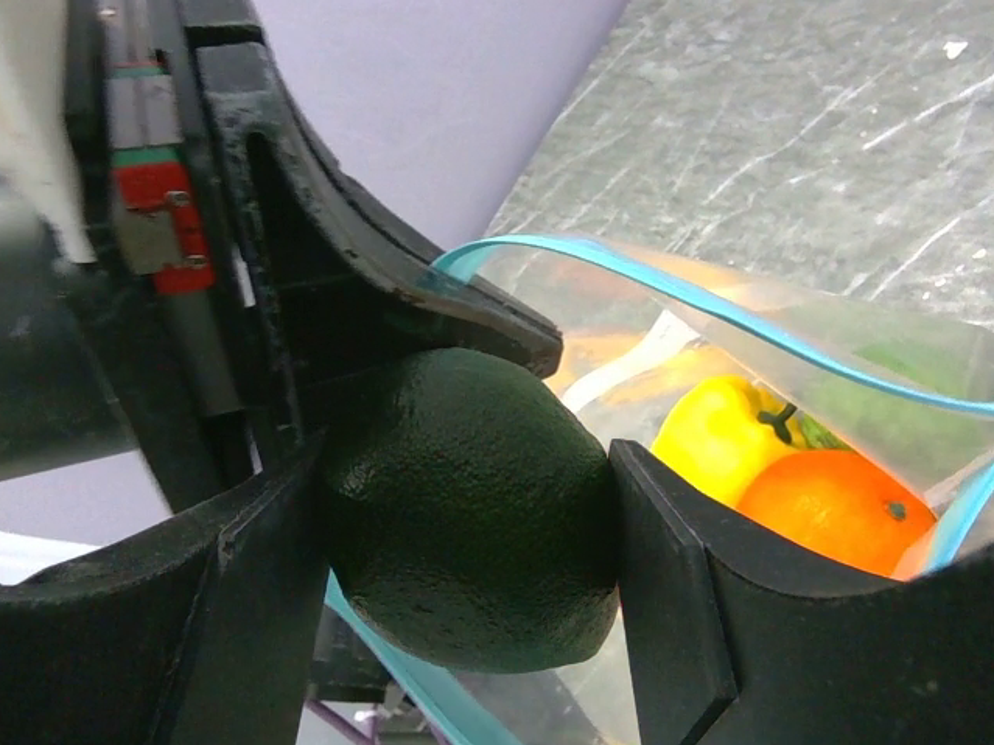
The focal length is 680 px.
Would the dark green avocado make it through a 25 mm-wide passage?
nope
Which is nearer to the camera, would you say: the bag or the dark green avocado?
the dark green avocado
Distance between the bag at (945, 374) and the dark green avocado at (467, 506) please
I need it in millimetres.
approximately 292 mm
